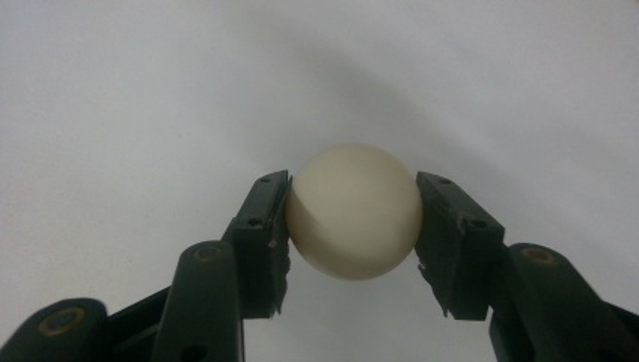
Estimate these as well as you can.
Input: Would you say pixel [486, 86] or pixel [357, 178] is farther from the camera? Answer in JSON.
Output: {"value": "pixel [486, 86]"}
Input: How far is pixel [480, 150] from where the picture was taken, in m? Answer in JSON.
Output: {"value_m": 0.187}
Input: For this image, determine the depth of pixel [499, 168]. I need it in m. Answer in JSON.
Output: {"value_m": 0.187}
